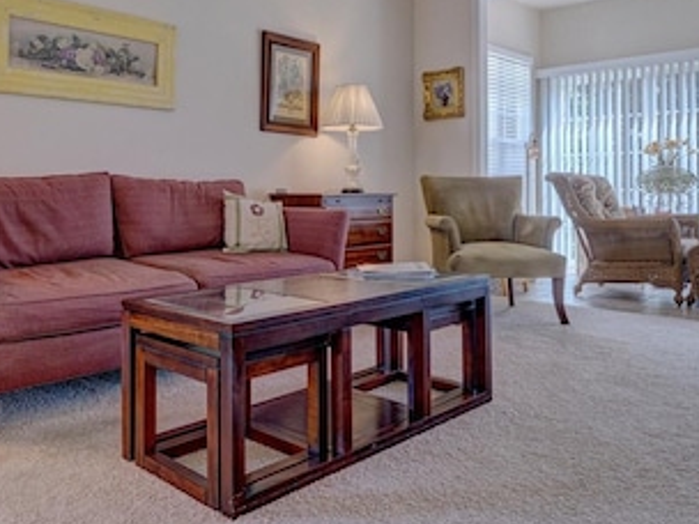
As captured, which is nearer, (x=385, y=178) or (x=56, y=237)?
(x=56, y=237)

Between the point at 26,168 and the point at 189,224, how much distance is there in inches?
33.9

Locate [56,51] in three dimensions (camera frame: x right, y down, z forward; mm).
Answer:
(-1474, -1055, 2907)

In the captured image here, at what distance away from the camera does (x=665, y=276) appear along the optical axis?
4.72m

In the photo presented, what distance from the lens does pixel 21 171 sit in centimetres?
286

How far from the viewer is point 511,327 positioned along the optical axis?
3898 millimetres

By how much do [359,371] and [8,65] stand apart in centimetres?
216

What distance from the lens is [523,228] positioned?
4.35m

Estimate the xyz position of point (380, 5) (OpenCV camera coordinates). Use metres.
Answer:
(0.24, -2.08, 4.96)

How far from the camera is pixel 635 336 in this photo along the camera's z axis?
3.78 m

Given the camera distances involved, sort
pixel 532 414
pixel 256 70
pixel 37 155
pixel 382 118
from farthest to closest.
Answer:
pixel 382 118 > pixel 256 70 > pixel 37 155 > pixel 532 414

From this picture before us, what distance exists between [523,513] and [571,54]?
620 cm

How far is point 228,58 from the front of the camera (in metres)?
3.82

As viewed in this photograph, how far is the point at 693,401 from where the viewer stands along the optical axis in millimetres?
2679

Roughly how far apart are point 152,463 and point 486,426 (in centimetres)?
112

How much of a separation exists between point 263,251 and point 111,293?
44.6 inches

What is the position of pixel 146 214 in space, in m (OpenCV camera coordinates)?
(-1.03, -0.24, 3.06)

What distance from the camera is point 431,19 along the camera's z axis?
521 centimetres

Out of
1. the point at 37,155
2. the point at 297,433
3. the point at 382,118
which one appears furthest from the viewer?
the point at 382,118

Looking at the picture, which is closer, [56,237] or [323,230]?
[56,237]

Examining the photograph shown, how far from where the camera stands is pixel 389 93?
5139 mm

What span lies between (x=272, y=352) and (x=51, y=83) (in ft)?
6.79

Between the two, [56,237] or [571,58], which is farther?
[571,58]
